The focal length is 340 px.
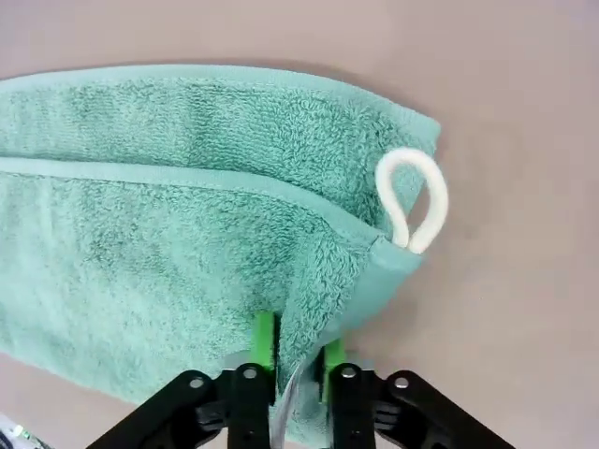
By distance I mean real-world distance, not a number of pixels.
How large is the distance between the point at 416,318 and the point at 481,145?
0.278ft

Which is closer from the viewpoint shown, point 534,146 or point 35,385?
point 534,146

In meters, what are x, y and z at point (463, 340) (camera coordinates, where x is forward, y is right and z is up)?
(0.157, 0.085, -0.056)

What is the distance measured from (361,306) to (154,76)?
0.387ft

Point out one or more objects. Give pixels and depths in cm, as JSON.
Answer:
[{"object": "towel", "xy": [168, 215], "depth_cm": 13.6}]

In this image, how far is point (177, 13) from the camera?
107mm

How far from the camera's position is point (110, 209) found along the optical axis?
137 mm

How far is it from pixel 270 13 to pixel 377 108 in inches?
2.08

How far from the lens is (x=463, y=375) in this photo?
0.552 feet

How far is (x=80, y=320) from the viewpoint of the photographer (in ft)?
0.509

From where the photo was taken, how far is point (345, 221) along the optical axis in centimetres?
11.5

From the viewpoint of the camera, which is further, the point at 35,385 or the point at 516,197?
the point at 35,385

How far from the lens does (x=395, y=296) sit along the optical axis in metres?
0.149

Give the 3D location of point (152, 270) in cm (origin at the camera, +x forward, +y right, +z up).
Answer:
(14.0, -6.6, -1.7)

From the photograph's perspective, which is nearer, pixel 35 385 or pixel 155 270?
pixel 155 270

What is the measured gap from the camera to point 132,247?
0.454 ft

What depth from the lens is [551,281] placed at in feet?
0.459

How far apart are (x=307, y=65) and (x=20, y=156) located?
0.157m
